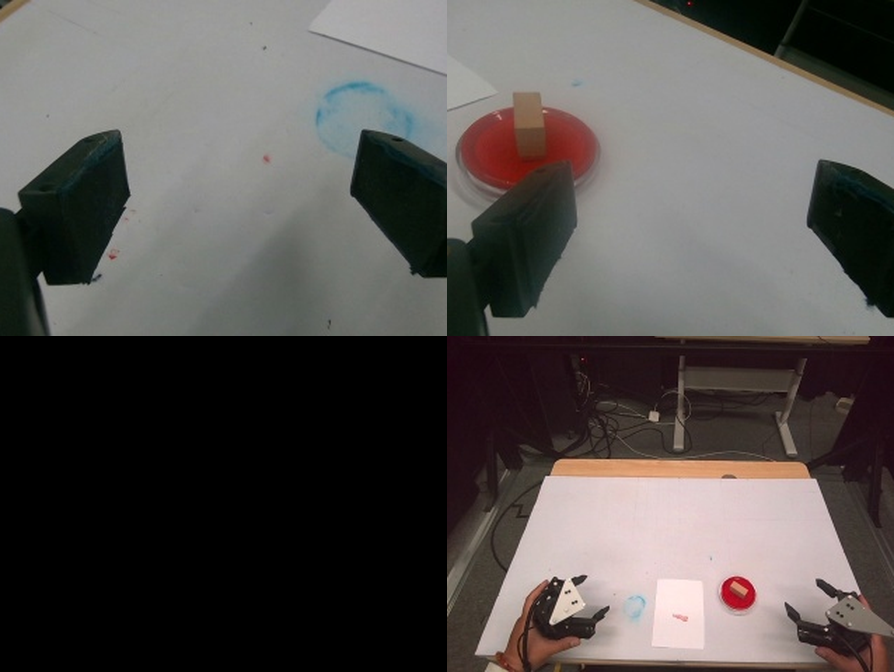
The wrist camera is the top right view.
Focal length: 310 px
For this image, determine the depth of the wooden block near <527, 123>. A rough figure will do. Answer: 16 centimetres
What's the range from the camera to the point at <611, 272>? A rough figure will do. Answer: 15 centimetres
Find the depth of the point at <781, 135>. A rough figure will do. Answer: 30 centimetres
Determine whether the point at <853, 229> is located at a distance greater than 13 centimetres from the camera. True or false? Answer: false
